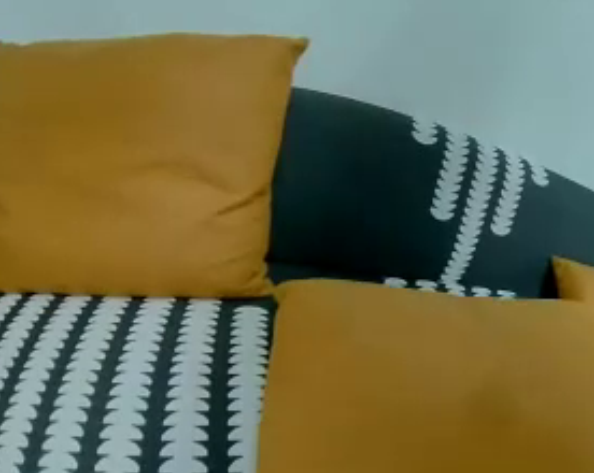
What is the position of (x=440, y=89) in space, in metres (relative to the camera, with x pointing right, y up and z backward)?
(0.236, 0.286, -0.577)

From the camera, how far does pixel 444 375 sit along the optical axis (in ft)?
0.784

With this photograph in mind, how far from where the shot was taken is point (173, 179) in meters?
0.455

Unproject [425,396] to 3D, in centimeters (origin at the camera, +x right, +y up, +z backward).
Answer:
(9.7, -12.6, -22.3)

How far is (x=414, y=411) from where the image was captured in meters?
0.213

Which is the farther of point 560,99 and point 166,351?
point 560,99

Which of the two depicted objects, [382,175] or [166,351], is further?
[382,175]

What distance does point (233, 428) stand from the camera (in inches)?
11.80

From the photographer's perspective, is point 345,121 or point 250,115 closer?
point 250,115

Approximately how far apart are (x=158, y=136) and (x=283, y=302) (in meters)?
0.266

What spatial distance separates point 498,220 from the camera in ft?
1.873

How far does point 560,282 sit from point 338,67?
60.8 cm

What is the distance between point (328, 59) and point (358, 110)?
0.352ft

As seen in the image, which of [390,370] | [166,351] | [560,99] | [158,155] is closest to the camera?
[390,370]

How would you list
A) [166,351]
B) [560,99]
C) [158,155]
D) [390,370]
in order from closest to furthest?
[390,370] < [166,351] < [158,155] < [560,99]

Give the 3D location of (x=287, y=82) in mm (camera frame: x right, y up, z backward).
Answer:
(-22, 216, -490)

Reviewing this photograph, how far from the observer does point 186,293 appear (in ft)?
1.588

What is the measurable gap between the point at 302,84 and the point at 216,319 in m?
0.415

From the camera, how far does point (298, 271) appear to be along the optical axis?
1.987 feet

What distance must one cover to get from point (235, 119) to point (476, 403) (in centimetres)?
43.8

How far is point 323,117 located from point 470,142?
10.45 inches

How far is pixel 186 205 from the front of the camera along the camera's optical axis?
0.459 meters

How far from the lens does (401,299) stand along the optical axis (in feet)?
1.126
